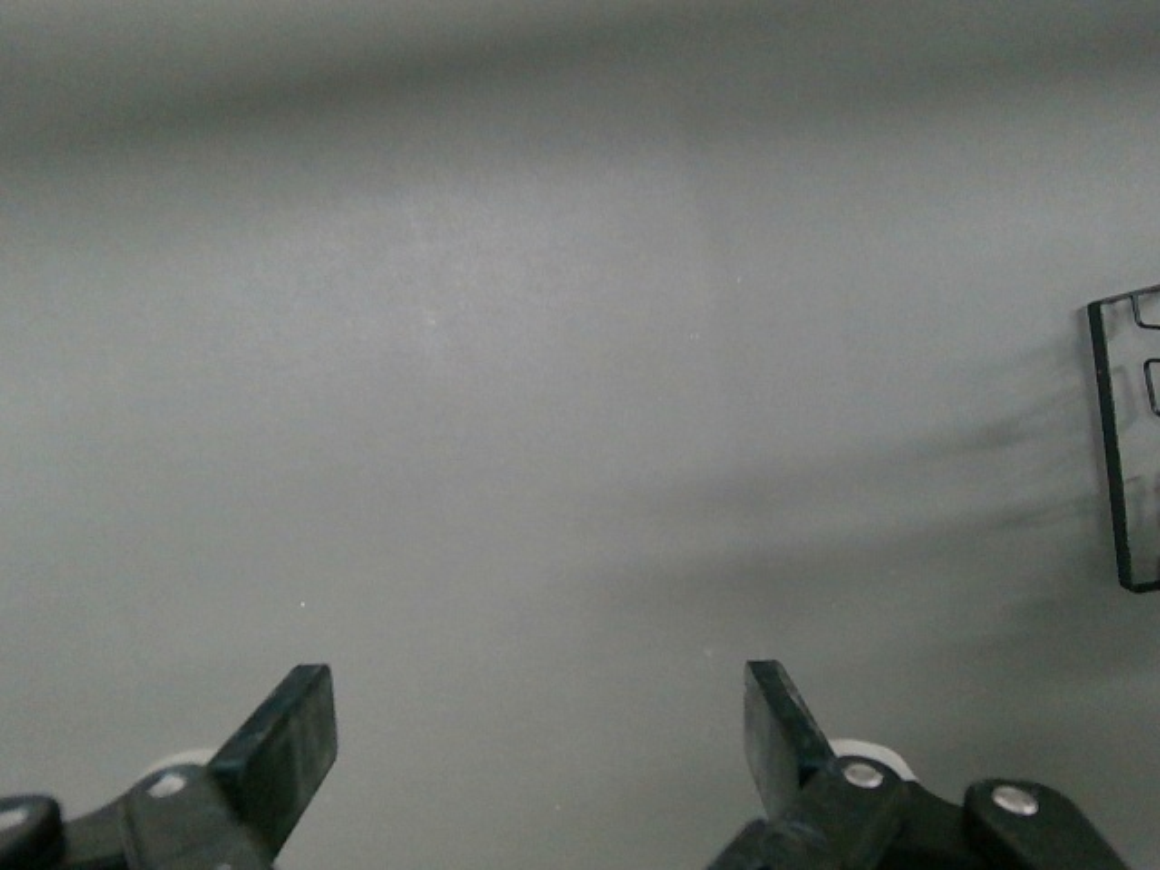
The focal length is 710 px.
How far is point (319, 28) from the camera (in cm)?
51.0
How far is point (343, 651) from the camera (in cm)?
57.4
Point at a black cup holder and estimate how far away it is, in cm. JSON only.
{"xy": [1131, 444], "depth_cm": 53.1}
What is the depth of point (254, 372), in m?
0.545
